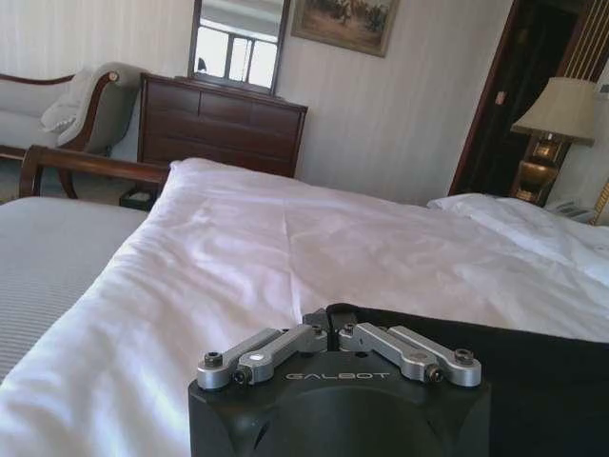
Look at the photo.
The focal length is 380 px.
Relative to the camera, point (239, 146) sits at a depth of 8.8 feet.
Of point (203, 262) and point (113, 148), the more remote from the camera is point (113, 148).
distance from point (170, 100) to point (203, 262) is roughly 7.4 feet
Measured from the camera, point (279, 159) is 9.1 feet away.
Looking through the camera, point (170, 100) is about 8.3 feet away.
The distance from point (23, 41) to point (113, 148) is 3.0 feet.
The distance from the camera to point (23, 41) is 8.9 feet.
